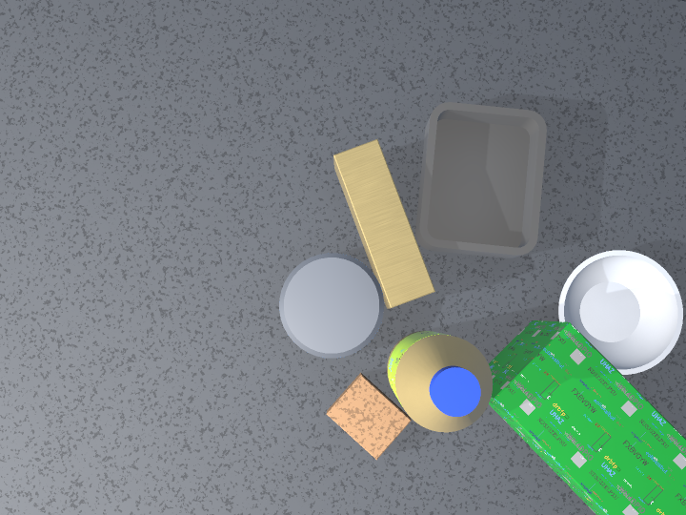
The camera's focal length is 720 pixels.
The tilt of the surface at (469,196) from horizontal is 0°.
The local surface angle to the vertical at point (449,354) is 30°.
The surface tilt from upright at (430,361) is 30°.
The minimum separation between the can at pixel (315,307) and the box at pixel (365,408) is 0.7 in.
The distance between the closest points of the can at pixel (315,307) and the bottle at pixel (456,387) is 0.8 in.
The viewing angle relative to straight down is 4°.
